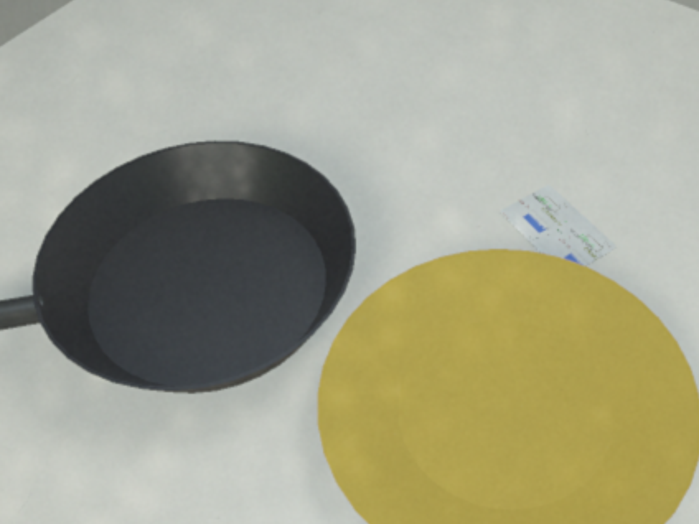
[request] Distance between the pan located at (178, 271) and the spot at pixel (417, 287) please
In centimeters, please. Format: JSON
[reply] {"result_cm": 19.3}
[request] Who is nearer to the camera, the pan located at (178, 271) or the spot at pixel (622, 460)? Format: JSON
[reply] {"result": "spot at pixel (622, 460)"}
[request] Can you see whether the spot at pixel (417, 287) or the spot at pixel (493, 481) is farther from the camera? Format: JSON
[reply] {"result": "spot at pixel (417, 287)"}
